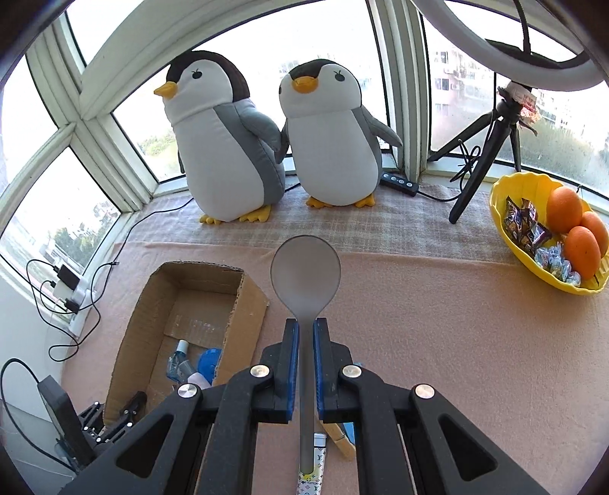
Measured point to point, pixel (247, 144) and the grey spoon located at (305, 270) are 255 mm apart.
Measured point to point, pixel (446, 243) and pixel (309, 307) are 234 mm apart.
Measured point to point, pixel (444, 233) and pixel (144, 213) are 710 mm apart.
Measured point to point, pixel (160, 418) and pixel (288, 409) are 40 mm apart.
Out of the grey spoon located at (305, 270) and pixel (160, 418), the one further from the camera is the grey spoon located at (305, 270).
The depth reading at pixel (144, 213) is 548 mm.
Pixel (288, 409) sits 63 mm from the camera.
